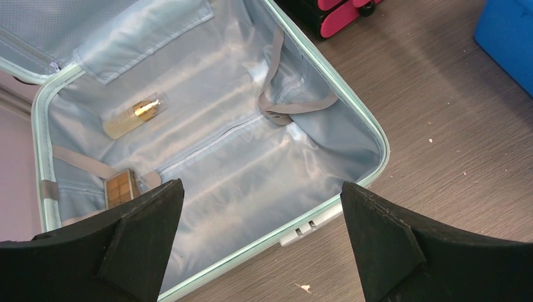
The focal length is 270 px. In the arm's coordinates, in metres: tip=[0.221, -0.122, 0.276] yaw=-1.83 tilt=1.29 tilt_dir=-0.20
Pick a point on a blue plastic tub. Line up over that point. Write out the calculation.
Blue plastic tub: at (504, 31)
Going straight down, the gripper lands at: (295, 225)
Error right in the picture ≈ 0.298 m
Error up in the picture ≈ 0.258 m
Picture right, in the arm's axes = (cos(yaw), sin(yaw)) = (cos(-1.83), sin(-1.83)) = (-0.256, -0.967)
Picture up, in the arm's axes = (-sin(yaw), cos(yaw)) = (0.967, -0.256)
Move = error right × picture right + error up × picture up = 0.298 × (-0.256, -0.967) + 0.258 × (0.967, -0.256) = (0.173, -0.354) m
Target = tip + move = (0.221, -0.122) + (0.173, -0.354) = (0.394, -0.476) m
Distance to move = √(0.173² + (-0.354)²) = 0.394 m
Already lined up (within 0.02 m)? 0.394 ≥ 0.02, so no
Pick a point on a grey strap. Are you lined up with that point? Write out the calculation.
Grey strap: at (278, 111)
Going straight down, the gripper lands at: (295, 225)
Error right in the picture ≈ -0.028 m
Error up in the picture ≈ 0.190 m
Picture right, in the arm's axes = (cos(yaw), sin(yaw)) = (cos(-1.83), sin(-1.83)) = (-0.256, -0.967)
Picture up, in the arm's axes = (-sin(yaw), cos(yaw)) = (0.967, -0.256)
Move = error right × picture right + error up × picture up = -0.028 × (-0.256, -0.967) + 0.190 × (0.967, -0.256) = (0.191, -0.022) m
Target = tip + move = (0.221, -0.122) + (0.191, -0.022) = (0.412, -0.144) m
Distance to move = √(0.191² + (-0.022)²) = 0.192 m
Lined up (within 0.02 m)? 0.192 ≥ 0.02, so no
